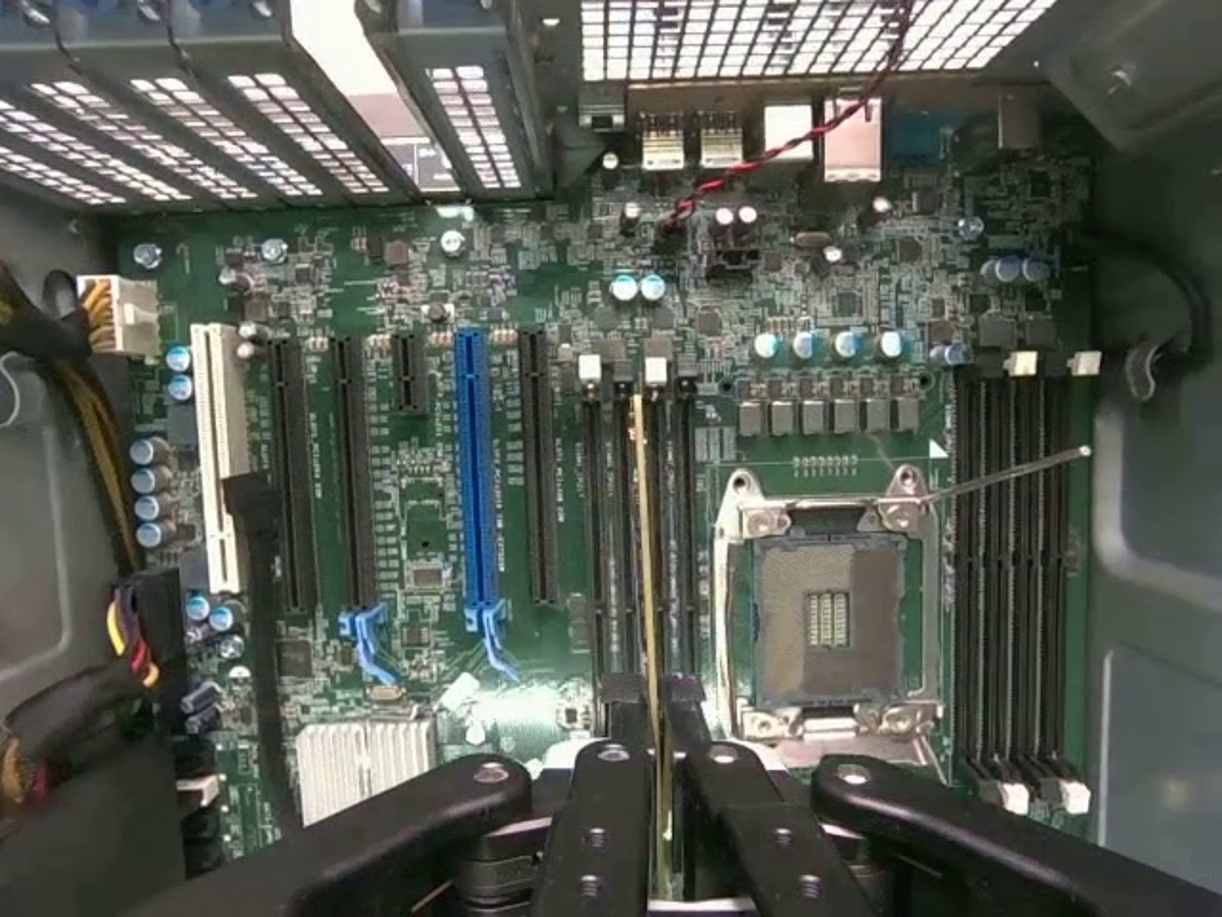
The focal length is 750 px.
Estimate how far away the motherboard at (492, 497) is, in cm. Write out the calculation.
Actual size ≈ 31.8 cm
Edges: (139, 511), (1089, 474)
Size in the image = √((1089 − 139)² + (511 − 474)²) = 951 px
Depth = focal length × actual size / size in the image = 750 × 31.8 / 951 = 25.1 cm
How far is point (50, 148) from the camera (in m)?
0.18
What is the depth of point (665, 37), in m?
0.18
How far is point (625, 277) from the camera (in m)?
0.24
